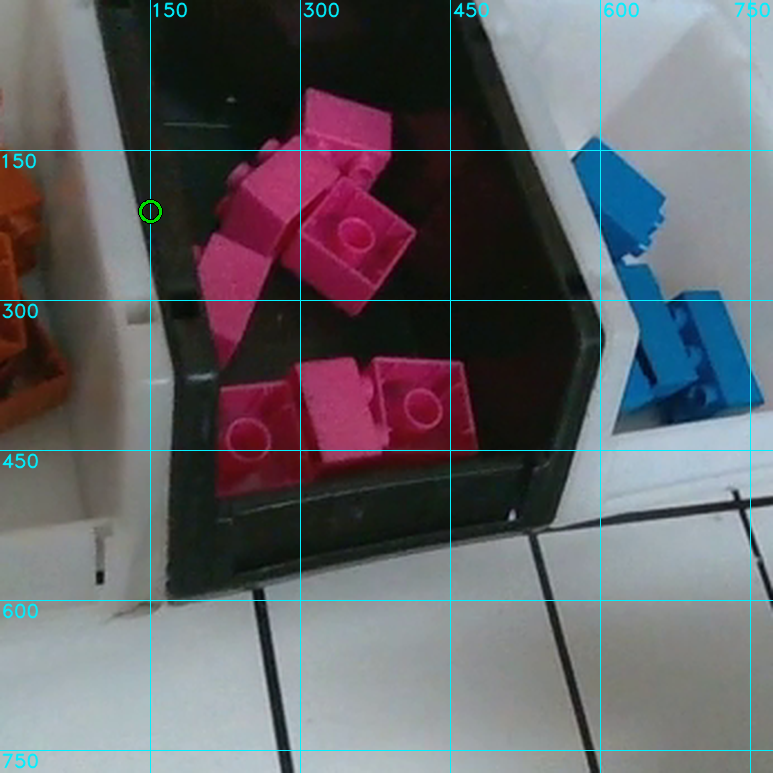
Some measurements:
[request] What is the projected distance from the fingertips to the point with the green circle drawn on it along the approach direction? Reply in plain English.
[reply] 13.3 cm forward.
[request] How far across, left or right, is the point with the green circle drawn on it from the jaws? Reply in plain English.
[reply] From here, 4.8 cm left.
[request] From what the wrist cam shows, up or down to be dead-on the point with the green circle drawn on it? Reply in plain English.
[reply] Up, toward the point with the green circle drawn on it.
